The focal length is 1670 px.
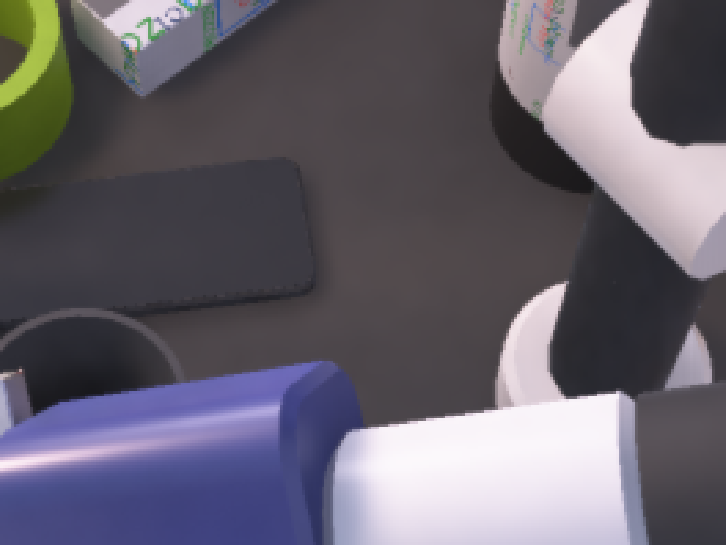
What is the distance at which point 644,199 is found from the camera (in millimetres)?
506

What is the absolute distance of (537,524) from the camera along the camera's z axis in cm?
29.3

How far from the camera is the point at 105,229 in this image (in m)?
0.71

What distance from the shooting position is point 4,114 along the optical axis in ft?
2.29

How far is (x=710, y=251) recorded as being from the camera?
1.666 feet

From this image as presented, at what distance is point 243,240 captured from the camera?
0.71 metres

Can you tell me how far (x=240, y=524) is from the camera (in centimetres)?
30.0
